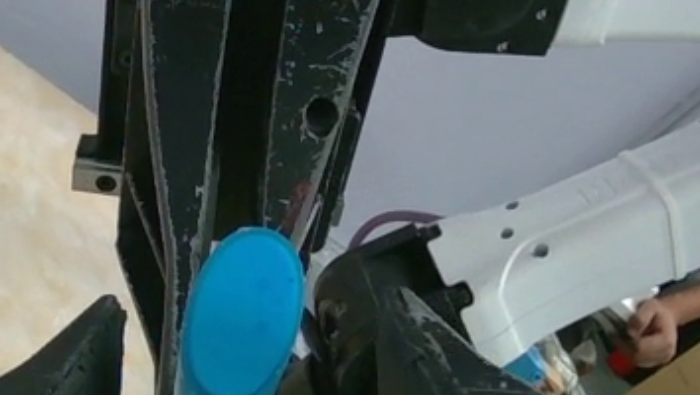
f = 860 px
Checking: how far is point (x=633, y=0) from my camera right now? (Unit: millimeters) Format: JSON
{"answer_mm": 324}
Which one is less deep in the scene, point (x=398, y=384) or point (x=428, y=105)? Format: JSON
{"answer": "point (x=398, y=384)"}
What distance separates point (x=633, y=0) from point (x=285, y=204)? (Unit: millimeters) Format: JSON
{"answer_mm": 189}
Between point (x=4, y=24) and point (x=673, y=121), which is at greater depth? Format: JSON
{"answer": "point (x=673, y=121)"}
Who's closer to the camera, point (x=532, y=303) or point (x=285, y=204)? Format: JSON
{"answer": "point (x=285, y=204)"}
